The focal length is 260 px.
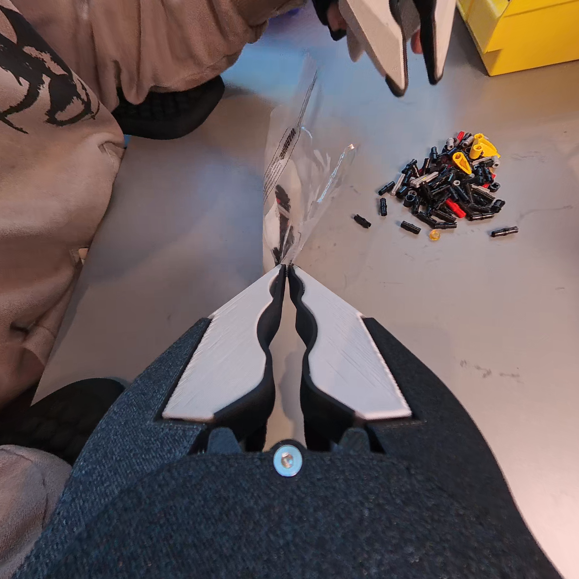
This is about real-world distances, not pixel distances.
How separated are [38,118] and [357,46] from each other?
28.9 cm

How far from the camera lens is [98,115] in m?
0.30

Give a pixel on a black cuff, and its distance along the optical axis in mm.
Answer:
[169, 109], 319 mm

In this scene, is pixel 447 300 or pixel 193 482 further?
pixel 447 300

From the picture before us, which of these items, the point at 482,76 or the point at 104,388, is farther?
the point at 482,76

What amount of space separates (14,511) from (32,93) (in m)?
0.33

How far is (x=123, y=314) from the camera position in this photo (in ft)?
0.78

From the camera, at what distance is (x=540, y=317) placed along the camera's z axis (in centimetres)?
17.2

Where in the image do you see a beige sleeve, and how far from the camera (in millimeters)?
(66, 202), 248 millimeters

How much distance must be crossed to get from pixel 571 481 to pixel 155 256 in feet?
1.11

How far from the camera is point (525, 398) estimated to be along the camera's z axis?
15.6cm

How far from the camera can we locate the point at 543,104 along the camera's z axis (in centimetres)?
24.0

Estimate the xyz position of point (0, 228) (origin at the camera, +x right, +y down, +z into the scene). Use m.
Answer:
(-0.216, -0.045, 0.195)

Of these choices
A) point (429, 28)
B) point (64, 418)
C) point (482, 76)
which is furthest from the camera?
point (482, 76)

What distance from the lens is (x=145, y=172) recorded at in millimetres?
312

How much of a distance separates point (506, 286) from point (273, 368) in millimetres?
178

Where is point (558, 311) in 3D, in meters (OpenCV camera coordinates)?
(0.181, 0.015, 0.171)

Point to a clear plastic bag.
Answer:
(299,172)

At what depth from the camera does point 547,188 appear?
0.679 feet

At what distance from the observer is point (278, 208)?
0.496ft
